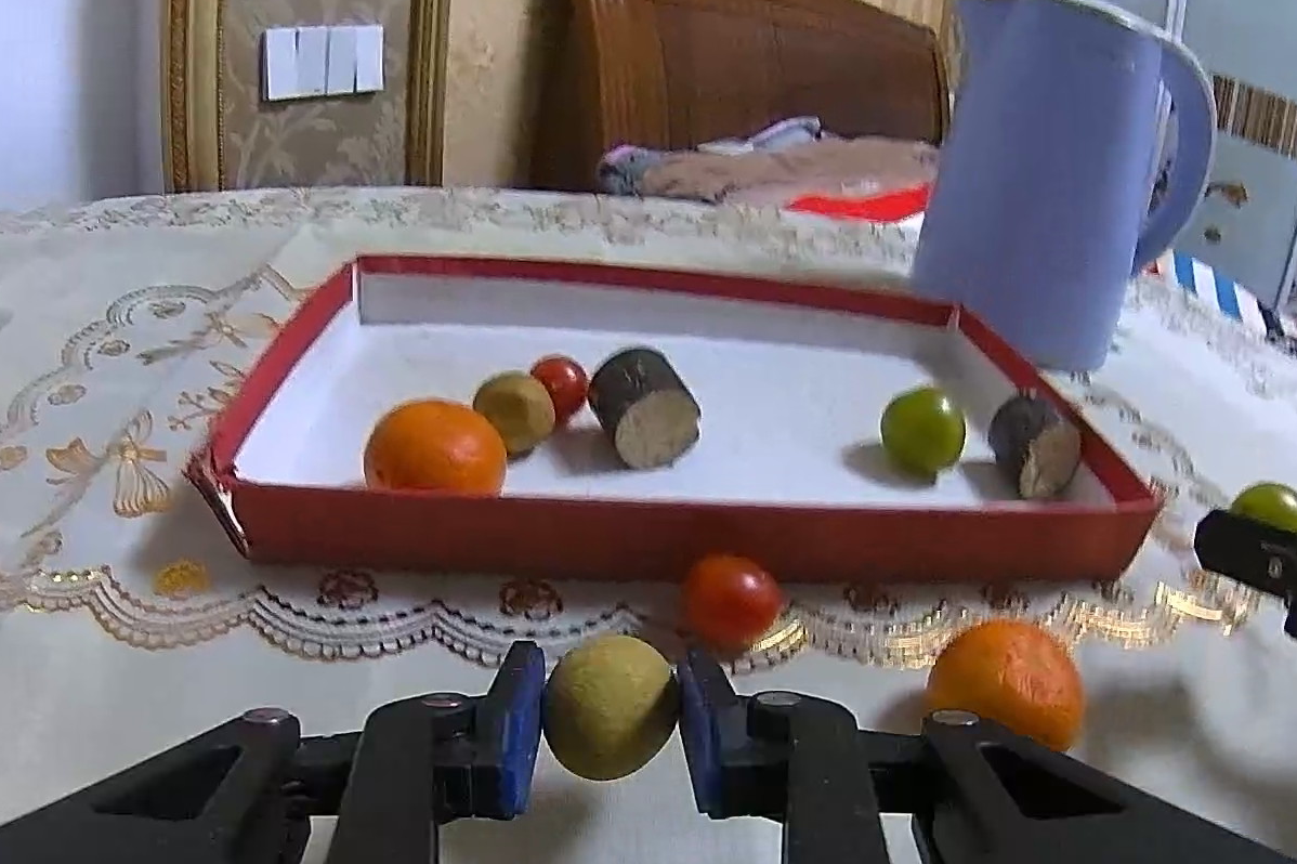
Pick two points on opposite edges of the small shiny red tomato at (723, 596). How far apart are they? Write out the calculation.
Real size ~ 2.6 cm
Endpoints: (689, 572), (766, 628)
Size in pixels = sqrt((766 - 689)**2 + (628 - 572)**2) = 95 px
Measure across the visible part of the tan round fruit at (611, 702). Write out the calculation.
Real size ~ 2.6 cm
Endpoints: (611, 635), (611, 779)
Size in pixels = 779 - 635 = 144 px
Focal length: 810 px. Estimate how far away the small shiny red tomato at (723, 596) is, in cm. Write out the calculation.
Depth = focal length * real size / size in pixels = 810 * 2.6 / 95 = 22.2 cm
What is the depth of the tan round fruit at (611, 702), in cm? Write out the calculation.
Depth = focal length * real size / size in pixels = 810 * 2.6 / 144 = 14.6 cm
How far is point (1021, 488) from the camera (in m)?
0.302
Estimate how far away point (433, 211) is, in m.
0.587
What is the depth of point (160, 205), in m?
0.584
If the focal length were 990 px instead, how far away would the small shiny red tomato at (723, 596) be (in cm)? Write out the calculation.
Depth = focal length * real size / size in pixels = 990 * 2.6 / 95 = 27.1 cm
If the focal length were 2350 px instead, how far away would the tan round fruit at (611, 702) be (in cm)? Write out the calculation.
Depth = focal length * real size / size in pixels = 2350 * 2.6 / 144 = 42.4 cm
